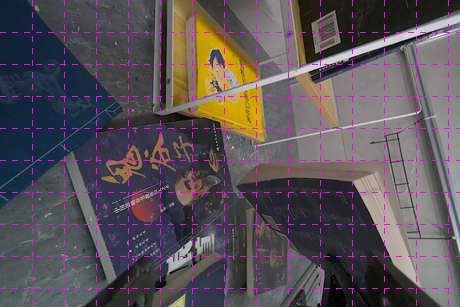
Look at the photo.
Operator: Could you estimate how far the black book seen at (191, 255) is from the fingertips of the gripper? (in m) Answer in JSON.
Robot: {"answer_m": 0.248}
